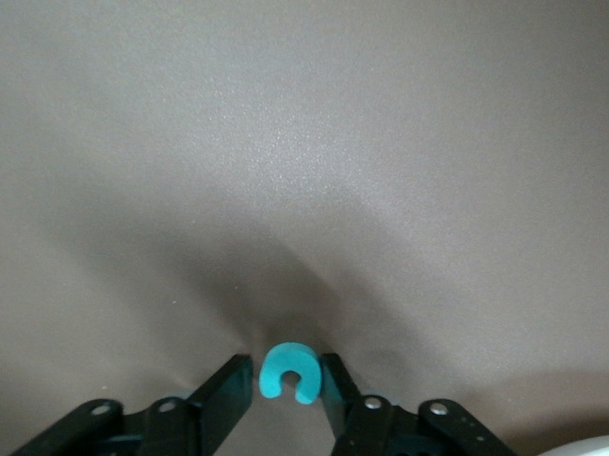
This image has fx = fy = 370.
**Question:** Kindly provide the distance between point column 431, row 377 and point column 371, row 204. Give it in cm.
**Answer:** approx. 7.8 cm

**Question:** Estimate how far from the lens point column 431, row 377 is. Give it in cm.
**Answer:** approx. 15.6 cm

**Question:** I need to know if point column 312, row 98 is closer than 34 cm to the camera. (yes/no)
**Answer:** yes

